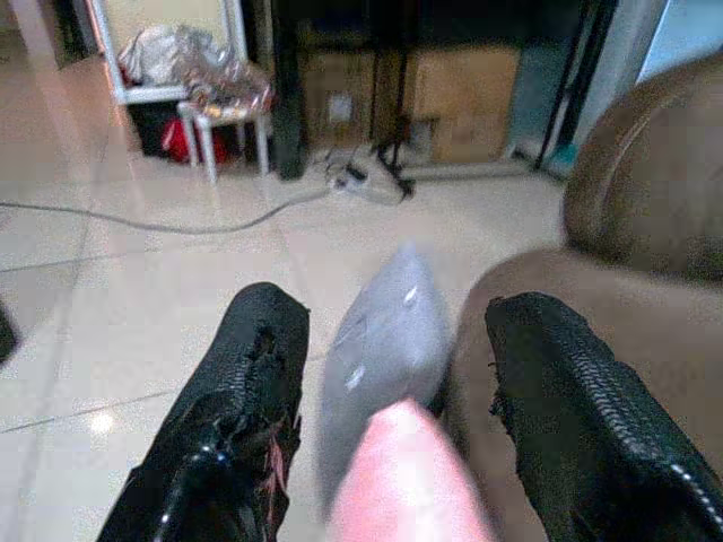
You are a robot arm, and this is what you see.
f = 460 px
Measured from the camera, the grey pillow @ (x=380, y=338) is 51.2 cm away.
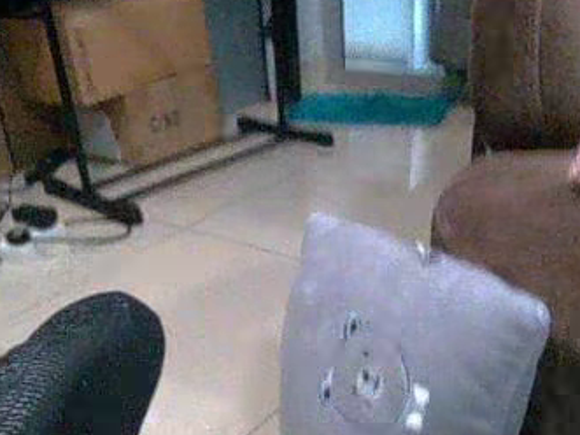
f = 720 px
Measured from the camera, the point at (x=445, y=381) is 45.0 cm away.
